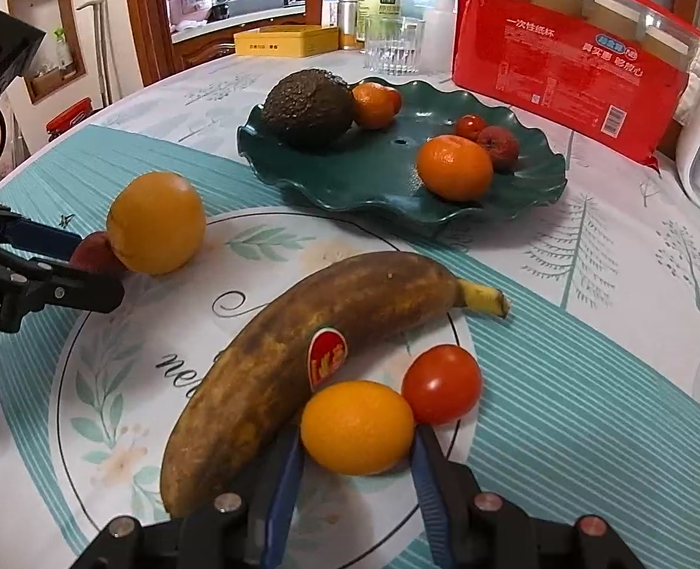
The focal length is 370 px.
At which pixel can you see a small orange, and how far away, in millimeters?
[356, 428], 98 millimeters

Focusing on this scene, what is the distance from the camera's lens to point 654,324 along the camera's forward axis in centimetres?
16.1

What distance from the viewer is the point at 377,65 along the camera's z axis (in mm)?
437

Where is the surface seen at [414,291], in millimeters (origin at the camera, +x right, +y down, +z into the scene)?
(24, 2, 136)

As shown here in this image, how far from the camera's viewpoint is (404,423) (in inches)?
4.04

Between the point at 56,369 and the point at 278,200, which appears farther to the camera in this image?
the point at 278,200

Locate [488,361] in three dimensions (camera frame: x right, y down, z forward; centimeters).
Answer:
(6.0, 3.2, 14.5)

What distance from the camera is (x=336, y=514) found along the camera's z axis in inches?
4.08

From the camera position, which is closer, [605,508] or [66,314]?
[605,508]

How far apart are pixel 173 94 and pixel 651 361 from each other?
0.592 metres

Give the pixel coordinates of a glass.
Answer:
(394, 45)

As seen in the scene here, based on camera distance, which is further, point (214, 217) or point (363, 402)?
point (214, 217)

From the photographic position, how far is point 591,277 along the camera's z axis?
0.184 meters

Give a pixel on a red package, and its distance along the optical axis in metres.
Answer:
(562, 72), 0.315 metres

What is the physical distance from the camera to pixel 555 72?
32.1cm

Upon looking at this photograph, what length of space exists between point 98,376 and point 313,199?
0.449 ft

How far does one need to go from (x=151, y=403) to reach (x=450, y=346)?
0.400 feet

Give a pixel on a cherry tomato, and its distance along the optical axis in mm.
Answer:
(443,384), 112 mm

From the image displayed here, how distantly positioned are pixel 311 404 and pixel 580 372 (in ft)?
0.409

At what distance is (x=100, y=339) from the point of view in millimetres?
150

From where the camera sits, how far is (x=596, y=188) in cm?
26.0

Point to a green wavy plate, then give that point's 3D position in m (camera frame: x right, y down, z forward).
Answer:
[389, 180], at (0.025, -0.067, 0.225)

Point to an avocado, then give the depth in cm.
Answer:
[307,105], 21.8 cm
